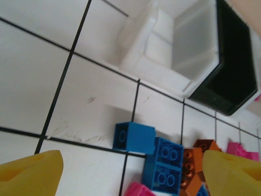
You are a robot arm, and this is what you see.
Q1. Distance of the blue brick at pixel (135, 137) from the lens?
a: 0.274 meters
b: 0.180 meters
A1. b

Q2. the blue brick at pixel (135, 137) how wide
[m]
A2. 0.031 meters

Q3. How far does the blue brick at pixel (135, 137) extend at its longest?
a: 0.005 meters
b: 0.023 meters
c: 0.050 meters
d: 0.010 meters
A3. c

